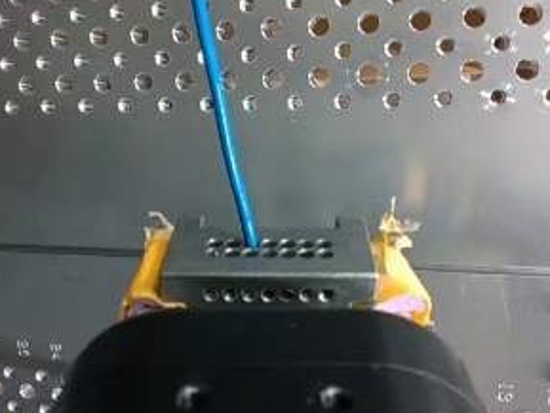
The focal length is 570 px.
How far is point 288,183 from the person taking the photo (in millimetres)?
252

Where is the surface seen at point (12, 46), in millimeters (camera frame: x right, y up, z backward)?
(-124, 75, -269)

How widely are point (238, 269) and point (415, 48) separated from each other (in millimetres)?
154

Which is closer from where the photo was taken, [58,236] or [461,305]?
[461,305]

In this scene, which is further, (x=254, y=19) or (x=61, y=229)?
(x=61, y=229)

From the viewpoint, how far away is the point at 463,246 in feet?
0.785

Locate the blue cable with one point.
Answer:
(221,105)

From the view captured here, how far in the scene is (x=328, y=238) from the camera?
12.0 centimetres

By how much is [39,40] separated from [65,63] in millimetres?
17

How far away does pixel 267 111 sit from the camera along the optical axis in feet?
0.812

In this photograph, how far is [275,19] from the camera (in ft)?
0.787

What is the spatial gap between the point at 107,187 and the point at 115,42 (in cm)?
6.7

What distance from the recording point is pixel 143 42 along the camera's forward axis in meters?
0.257

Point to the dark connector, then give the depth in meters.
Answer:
[265,286], 0.110 meters

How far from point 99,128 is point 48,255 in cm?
7.2

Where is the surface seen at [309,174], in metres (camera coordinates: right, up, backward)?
(0.015, 0.014, -0.249)

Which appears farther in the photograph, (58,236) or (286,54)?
(58,236)

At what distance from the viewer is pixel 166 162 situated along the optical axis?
26.3 centimetres

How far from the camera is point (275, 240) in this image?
12.0 centimetres
